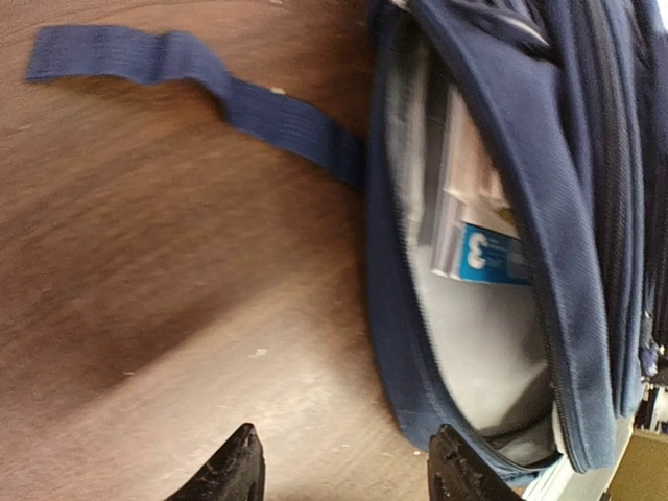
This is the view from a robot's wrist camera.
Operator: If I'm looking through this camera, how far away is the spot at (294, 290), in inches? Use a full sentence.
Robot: The distance between the lens and the spot at (294, 290) is 5.8 inches.
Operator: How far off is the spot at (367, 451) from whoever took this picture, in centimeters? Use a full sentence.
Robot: The distance from the camera to the spot at (367, 451) is 17.1 centimeters.
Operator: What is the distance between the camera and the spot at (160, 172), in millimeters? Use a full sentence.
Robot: The camera sees the spot at (160, 172) at a depth of 117 millimeters.
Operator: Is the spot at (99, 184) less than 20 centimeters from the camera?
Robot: Yes.
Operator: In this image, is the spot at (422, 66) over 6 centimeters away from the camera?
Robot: Yes.
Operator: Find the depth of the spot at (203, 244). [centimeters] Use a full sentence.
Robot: The z-distance from the camera to the spot at (203, 244) is 12.7 centimeters.
